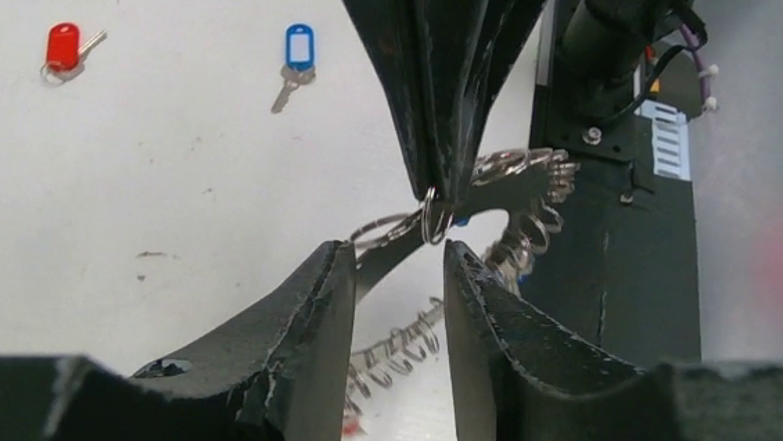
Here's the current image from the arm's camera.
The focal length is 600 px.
If someone named the wrong side of the blue-tagged key at (298, 35) for the red-tagged key at (63, 57) from the camera's view, which side would the error say: left or right? Return JSON. Answer: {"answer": "right"}
Which side edge of the image, left or right, would the red-tagged key at (63, 57) reach first if pushed sideways along the shortest route out? Return JSON. Answer: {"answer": "left"}
